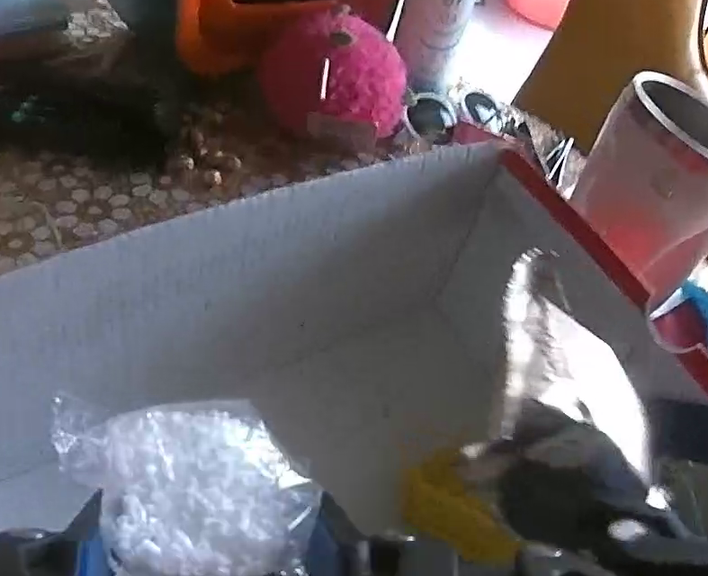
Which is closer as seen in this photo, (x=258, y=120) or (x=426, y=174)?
(x=426, y=174)

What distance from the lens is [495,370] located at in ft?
1.15

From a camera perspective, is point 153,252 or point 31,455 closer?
point 153,252

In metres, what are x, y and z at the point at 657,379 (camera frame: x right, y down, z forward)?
(0.133, 0.036, 0.267)

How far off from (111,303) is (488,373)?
210 millimetres

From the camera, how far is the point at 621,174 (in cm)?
33.5

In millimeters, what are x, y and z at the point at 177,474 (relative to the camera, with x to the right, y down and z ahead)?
(-36, 39, 133)

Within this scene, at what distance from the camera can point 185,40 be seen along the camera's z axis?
1.361 ft

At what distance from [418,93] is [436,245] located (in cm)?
22.7

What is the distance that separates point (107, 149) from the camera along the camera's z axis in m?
0.39

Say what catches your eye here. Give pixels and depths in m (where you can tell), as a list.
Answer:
- open box (161, 293): 0.228 m
- yellow block (449, 500)
- foil packet (566, 383): 0.162 m
- pink fuzzy ball (332, 73): 0.411 m

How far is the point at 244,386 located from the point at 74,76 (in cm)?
25.3

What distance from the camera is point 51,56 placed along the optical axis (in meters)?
0.45

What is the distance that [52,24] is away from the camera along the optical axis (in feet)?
1.41

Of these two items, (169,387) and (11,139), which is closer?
(169,387)

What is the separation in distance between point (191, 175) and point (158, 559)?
31.4 centimetres

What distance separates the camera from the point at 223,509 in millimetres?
132

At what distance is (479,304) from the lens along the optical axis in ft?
1.14
